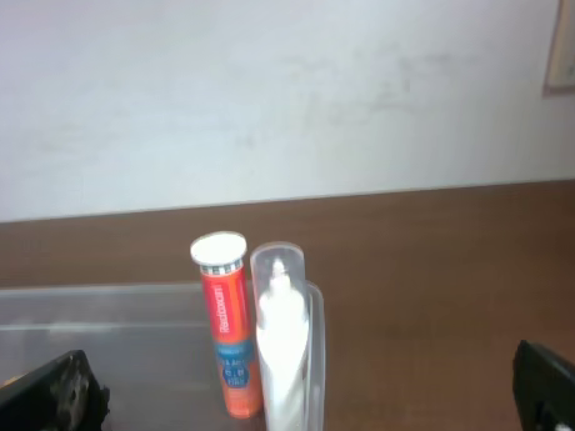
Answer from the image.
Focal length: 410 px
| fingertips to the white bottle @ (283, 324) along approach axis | 0.110 m |
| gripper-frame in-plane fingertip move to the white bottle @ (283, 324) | left by 0.002 m, down by 0.073 m |
